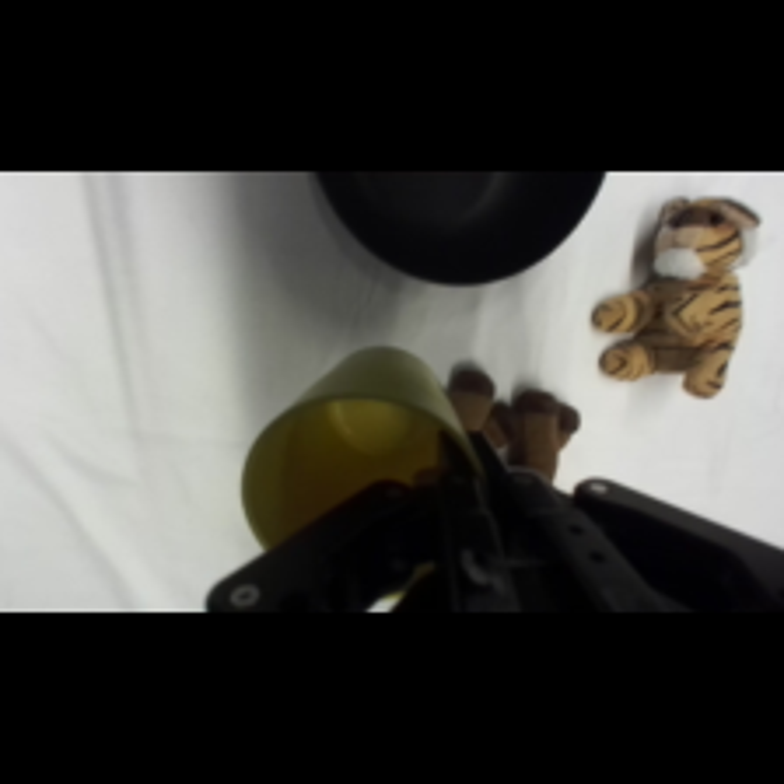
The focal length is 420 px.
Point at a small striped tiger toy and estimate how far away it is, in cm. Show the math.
Position in the image: (680, 299)
Edge pixels: (655, 374), (691, 202)
Span in the image = √((691 − 655)² + (374 − 202)²) = 176 px
True span ≈ 12.4 cm
Distance = focal length × true span / span in the image = 420 × 12.4 / 176 = 29.6 cm
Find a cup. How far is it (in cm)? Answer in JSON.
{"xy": [341, 460], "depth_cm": 19.5}
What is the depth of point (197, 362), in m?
0.291
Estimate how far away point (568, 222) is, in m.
0.253
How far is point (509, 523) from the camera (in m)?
0.110
